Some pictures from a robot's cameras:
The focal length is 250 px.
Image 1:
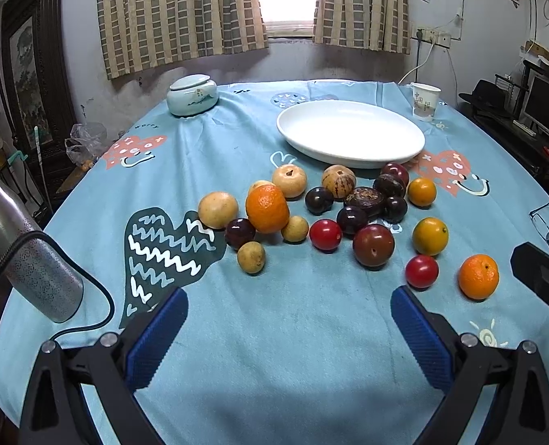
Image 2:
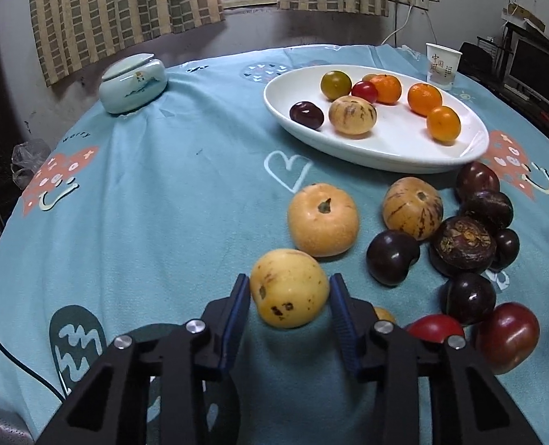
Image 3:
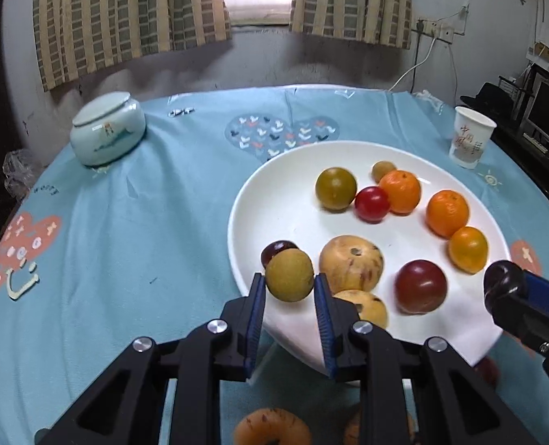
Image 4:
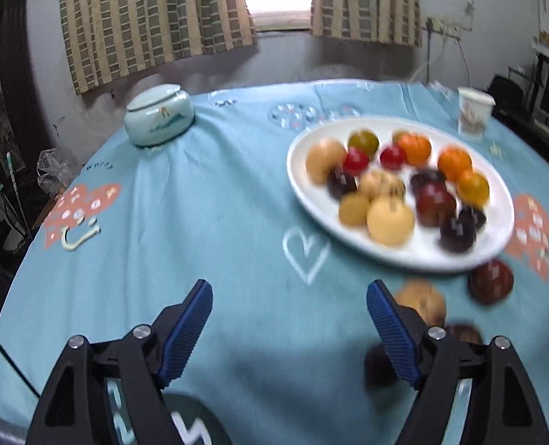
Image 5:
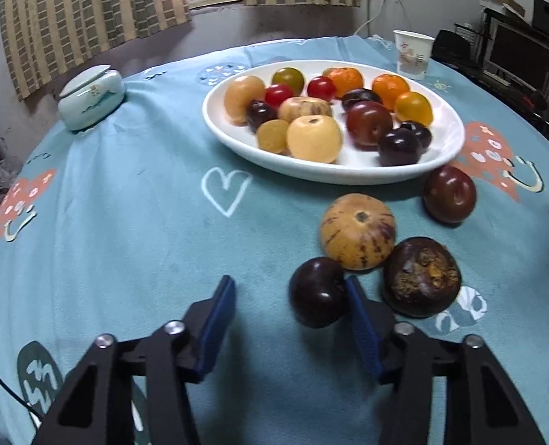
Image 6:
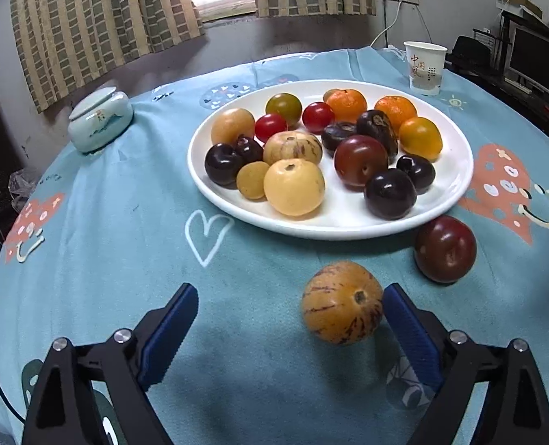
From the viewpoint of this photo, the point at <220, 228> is 181 mm away.
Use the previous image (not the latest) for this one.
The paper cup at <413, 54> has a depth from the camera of 295 mm.
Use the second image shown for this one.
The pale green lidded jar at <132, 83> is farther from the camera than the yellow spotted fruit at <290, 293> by 218 mm.
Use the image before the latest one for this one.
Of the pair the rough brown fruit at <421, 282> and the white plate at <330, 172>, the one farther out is the white plate.
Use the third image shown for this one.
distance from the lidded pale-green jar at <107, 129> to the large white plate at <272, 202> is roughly 271 mm
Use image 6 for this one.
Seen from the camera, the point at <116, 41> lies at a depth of 595 mm.
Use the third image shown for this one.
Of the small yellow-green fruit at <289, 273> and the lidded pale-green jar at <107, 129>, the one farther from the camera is the lidded pale-green jar.
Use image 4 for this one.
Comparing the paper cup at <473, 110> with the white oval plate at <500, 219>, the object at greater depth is the paper cup.
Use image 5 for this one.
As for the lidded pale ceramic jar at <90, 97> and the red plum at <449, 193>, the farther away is the lidded pale ceramic jar.
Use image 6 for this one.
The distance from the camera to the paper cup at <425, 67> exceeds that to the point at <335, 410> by 178 mm.
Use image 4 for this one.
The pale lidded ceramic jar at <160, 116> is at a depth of 359 mm.
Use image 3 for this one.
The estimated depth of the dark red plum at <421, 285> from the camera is 139 mm.
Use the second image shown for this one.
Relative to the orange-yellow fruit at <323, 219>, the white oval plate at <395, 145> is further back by 72 mm.
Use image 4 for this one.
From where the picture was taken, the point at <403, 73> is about 876 mm away.
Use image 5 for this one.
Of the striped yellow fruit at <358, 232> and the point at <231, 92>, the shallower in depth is the striped yellow fruit at <358, 232>.
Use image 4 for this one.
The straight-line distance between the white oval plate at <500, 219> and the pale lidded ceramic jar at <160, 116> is 489 mm.
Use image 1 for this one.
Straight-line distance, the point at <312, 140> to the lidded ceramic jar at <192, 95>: 335 mm.
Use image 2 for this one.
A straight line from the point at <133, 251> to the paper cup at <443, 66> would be 517 mm long.
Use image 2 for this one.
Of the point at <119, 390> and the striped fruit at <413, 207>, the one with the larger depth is the striped fruit at <413, 207>.
